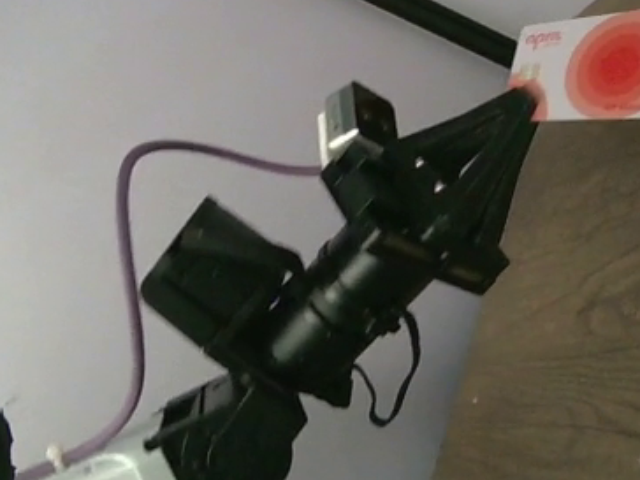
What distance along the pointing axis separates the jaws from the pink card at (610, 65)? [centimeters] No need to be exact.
Approx. 25 cm.

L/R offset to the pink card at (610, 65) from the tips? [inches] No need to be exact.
Right 5 in.

